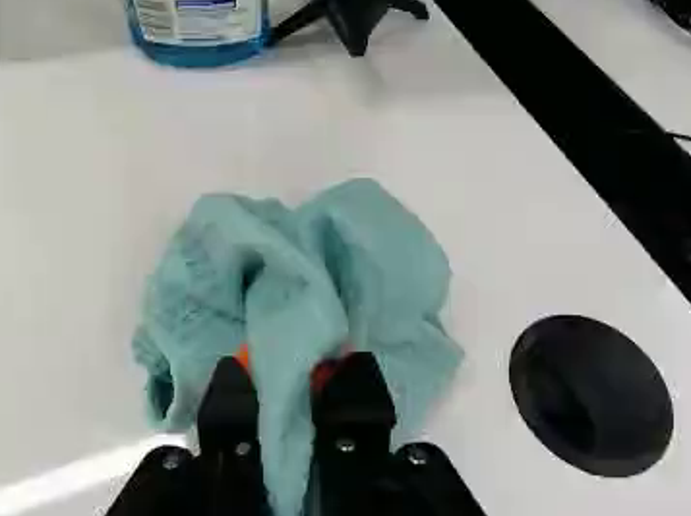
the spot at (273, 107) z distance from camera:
35.4 centimetres
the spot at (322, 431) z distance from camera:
13.5 centimetres
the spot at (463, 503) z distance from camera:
11.4 centimetres
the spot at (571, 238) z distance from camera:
32.7 centimetres
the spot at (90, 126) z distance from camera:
32.0 centimetres
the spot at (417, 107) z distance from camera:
37.3 centimetres
